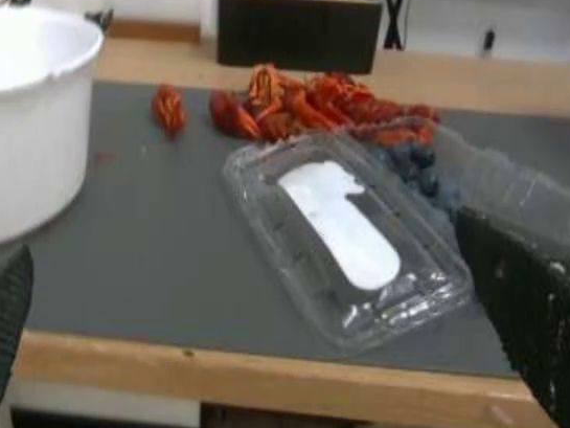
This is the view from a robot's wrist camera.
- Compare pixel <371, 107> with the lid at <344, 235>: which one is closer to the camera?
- The lid at <344, 235>, by the look of it.
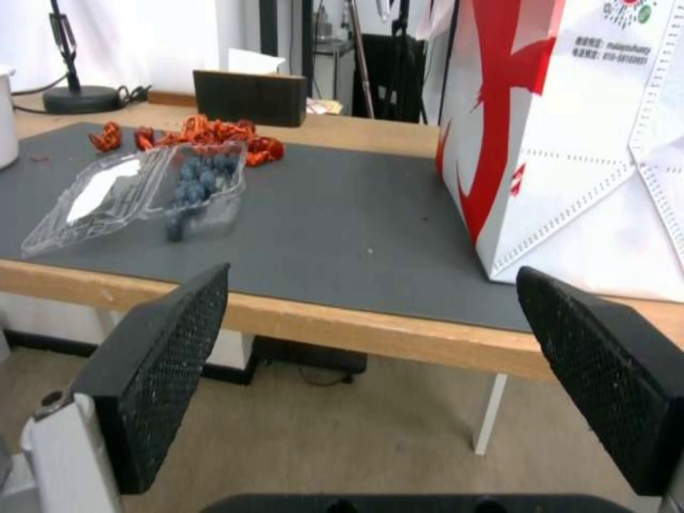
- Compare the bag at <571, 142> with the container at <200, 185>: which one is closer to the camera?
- The bag, by the look of it.
